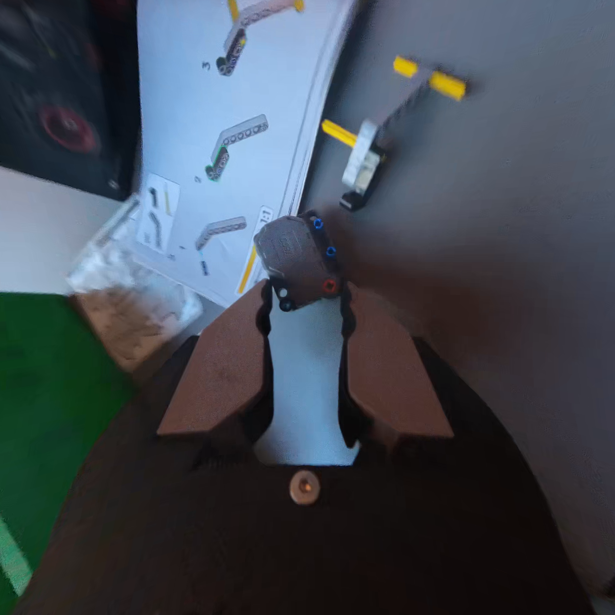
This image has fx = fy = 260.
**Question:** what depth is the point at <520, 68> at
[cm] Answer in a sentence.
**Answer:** Looking through the camera, the point at <520, 68> is about 11.8cm away.

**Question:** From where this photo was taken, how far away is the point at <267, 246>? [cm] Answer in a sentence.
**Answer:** The distance between the lens and the point at <267, 246> is 13.6cm.

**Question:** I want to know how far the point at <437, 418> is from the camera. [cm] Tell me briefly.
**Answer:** The point at <437, 418> appears at a camera distance of 6.6cm.

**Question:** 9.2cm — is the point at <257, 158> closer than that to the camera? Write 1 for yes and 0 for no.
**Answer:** 0

